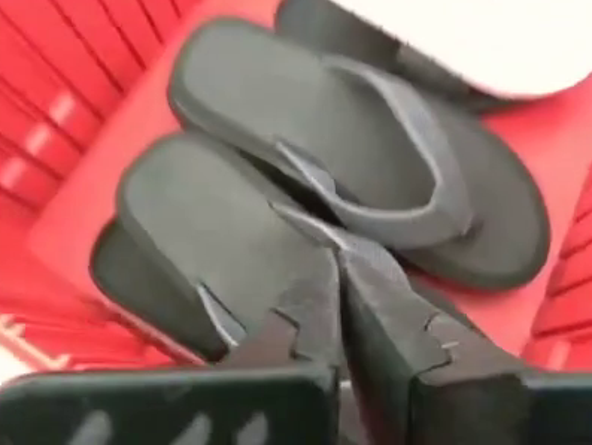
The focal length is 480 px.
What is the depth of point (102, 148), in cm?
38.8
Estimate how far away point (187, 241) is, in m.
0.31
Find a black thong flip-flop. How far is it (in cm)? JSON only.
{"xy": [425, 184], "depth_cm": 29.9}
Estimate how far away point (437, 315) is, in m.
0.07
